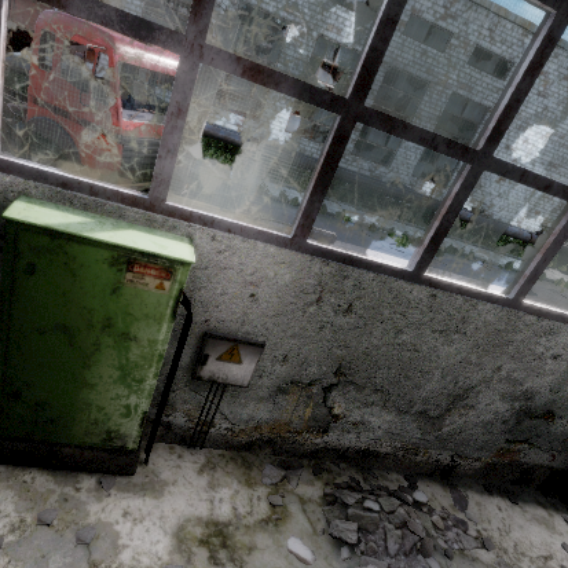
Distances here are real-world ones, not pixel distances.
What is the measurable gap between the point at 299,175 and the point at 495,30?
1386cm

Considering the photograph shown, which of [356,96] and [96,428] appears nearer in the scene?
[356,96]

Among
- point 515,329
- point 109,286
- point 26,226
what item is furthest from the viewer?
point 515,329

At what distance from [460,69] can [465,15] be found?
8.55 ft

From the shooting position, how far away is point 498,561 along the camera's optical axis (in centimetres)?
518

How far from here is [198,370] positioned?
172 inches

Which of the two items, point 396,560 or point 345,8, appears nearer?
point 396,560

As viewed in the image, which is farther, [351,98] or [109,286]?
[351,98]

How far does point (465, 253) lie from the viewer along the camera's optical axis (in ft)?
72.1

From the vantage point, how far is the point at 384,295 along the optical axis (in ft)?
14.9

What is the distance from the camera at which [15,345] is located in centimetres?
335

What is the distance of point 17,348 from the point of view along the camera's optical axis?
11.0ft

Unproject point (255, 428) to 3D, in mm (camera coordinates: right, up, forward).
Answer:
(-353, -1703, 5013)

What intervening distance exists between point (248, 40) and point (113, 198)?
41.6 metres

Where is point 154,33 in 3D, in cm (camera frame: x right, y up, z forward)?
(-91, 171, 311)

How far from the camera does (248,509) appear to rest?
14.6 feet

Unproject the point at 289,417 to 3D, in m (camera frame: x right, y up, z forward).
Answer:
(0.05, -1.57, 5.05)

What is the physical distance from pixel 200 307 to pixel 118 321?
2.80 feet

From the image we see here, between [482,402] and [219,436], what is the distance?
3.31 meters

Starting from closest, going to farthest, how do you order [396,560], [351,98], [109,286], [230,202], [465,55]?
[109,286] < [351,98] < [396,560] < [230,202] < [465,55]

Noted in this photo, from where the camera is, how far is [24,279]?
10.3ft

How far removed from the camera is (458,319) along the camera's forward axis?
4923mm

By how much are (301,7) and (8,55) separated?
47.8 feet
